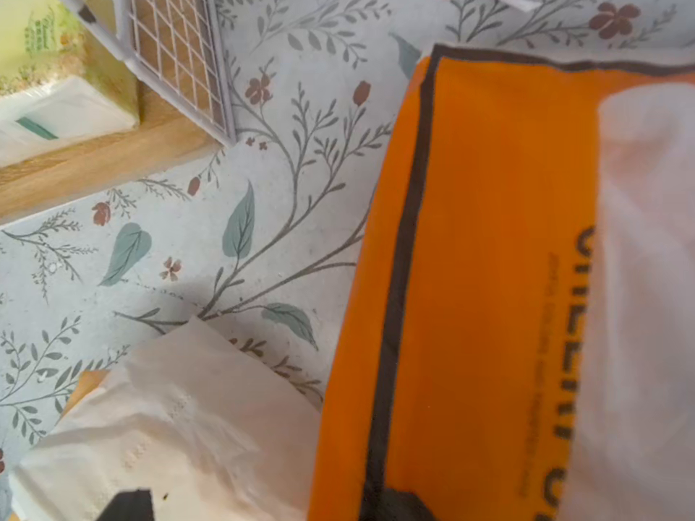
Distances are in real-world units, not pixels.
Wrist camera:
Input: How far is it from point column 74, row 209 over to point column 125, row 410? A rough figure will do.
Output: About 5 inches.
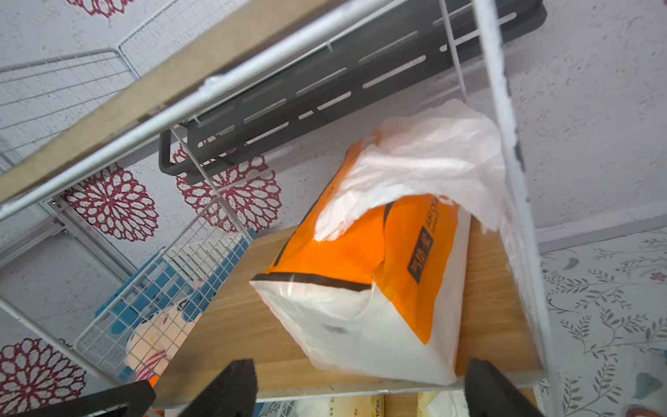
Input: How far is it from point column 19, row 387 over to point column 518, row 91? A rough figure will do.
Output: About 38 inches.
